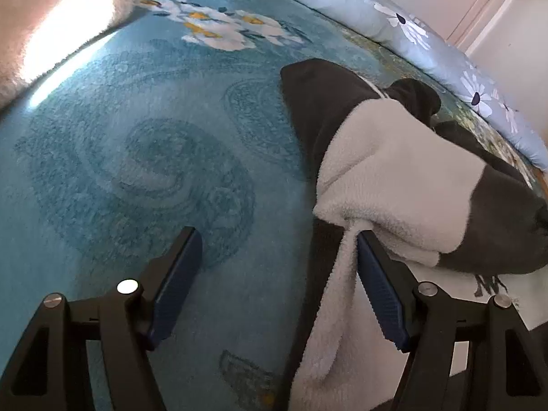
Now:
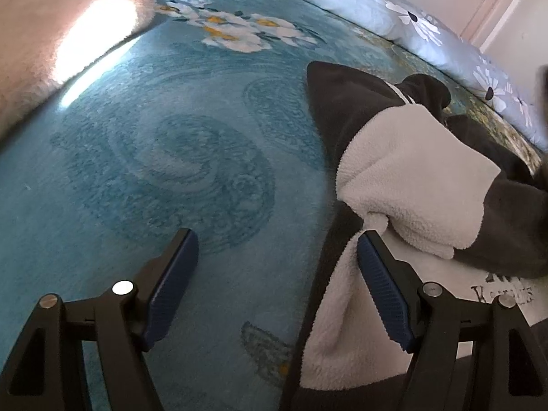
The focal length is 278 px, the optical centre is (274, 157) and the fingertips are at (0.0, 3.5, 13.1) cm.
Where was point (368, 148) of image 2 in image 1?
[346, 150]
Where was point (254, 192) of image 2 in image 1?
[231, 207]
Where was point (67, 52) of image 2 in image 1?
[35, 48]
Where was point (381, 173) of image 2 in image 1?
[360, 176]
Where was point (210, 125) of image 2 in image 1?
[186, 131]
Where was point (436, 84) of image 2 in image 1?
[425, 90]
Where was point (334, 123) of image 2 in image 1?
[313, 125]
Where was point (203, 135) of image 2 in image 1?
[178, 143]
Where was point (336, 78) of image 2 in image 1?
[310, 72]
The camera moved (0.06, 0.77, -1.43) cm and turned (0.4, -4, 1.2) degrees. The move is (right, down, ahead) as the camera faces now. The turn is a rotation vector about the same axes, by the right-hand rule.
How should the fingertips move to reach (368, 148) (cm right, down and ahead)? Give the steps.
Match in image 1: (346, 150)
Lens distortion: small
Without the rotation = (346, 150) rotated by (-0.4, 4, -1.2) degrees = (367, 150)
Disparity in y = 150 - 148 = 2 px, too small to triangulate
Estimated depth ≈ 14.8 cm
Right of the camera ≈ 5.2 cm
Down from the camera ≈ -0.5 cm
From the fingertips = (right, down, depth) - fingertips = (5.2, -0.5, 14.8) - (0.0, 3.5, 13.1) = (5.2, -4.0, 1.7) cm
Would the fingertips close on that exact spot? no
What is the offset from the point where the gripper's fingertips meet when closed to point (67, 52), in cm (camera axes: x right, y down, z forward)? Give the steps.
Match in image 1: (35, 48)
Lens distortion: too large to triangulate
Estimated depth ≈ 14.2 cm
Right of the camera ≈ -14.3 cm
Down from the camera ≈ -7.2 cm
From the fingertips = (right, down, depth) - fingertips = (-14.3, -7.2, 14.2) - (0.0, 3.5, 13.1) = (-14.3, -10.7, 1.1) cm
Would the fingertips close on that exact spot? no
